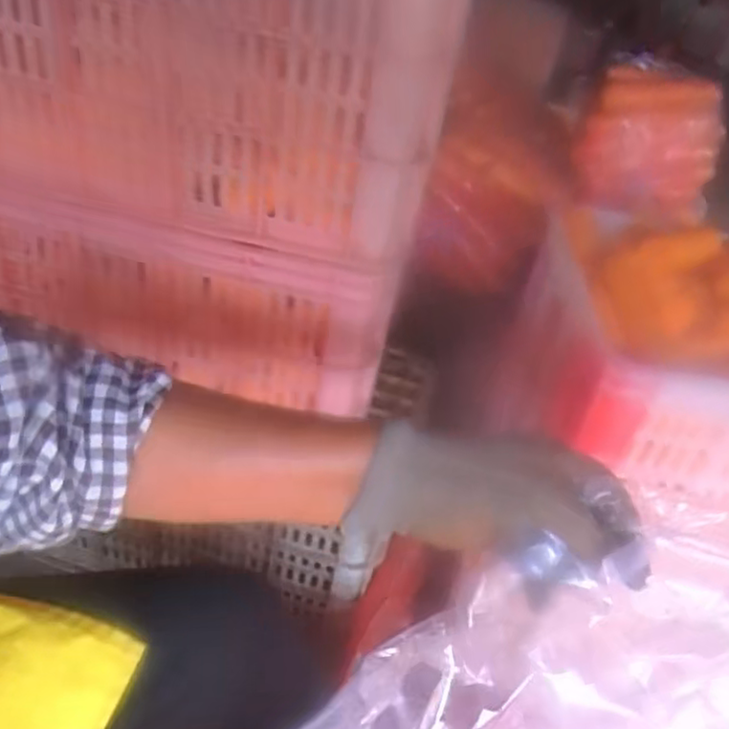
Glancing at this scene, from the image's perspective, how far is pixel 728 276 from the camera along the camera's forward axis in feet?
2.128

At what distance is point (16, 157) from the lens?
21.54 inches

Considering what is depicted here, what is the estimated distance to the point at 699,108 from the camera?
3.236ft

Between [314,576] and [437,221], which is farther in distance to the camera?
[437,221]

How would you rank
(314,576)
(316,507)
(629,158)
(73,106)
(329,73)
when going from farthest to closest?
(629,158) > (314,576) > (73,106) > (329,73) > (316,507)

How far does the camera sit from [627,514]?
1.056 ft

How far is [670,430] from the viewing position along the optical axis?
1.724 feet

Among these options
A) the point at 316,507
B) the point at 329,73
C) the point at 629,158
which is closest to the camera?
the point at 316,507

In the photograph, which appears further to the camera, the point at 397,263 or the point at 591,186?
the point at 591,186

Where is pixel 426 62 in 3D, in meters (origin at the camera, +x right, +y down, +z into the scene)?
(0.050, -0.244, 0.507)

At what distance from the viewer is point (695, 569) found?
31.2 centimetres

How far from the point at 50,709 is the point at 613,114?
1033mm

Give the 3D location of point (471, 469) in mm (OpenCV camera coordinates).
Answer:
(53, 52, 315)

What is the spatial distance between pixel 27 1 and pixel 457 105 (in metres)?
0.909

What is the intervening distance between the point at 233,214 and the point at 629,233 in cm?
44.4

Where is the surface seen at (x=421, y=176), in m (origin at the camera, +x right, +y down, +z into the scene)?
(0.047, -0.155, 0.517)

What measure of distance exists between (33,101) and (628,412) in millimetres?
547

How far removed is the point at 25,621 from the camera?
0.403m

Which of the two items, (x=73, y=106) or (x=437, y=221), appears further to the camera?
(x=437, y=221)

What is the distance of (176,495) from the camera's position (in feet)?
1.093

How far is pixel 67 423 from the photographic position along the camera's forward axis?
0.979ft

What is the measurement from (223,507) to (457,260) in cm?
73.2

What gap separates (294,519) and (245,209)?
295 millimetres
